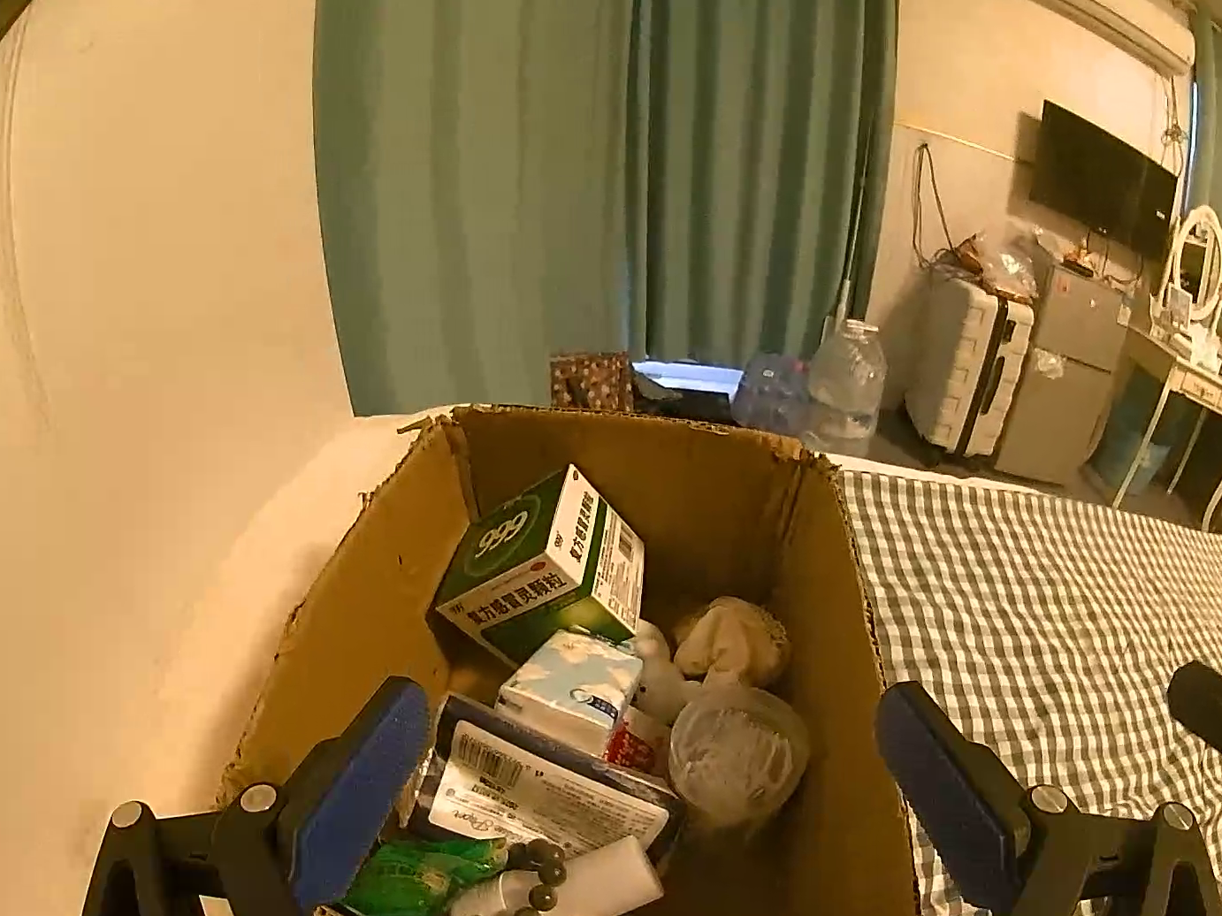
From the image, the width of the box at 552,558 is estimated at 10.4 cm.
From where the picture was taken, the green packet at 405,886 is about 15.9 cm away.
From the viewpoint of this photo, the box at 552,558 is 24.5 cm away.
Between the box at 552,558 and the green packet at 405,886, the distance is 16.0 cm.
